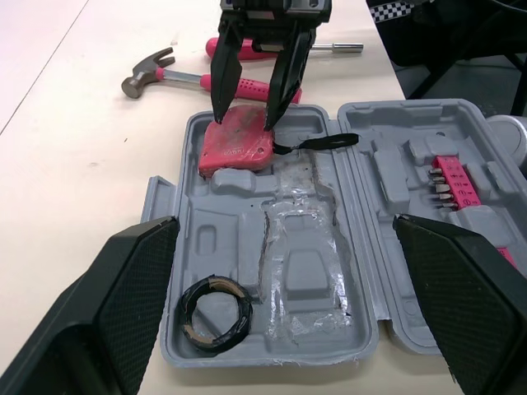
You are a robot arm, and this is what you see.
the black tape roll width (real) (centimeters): 4.2
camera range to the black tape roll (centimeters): 20.2
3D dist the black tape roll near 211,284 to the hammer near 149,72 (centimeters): 24.9
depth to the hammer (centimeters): 34.1
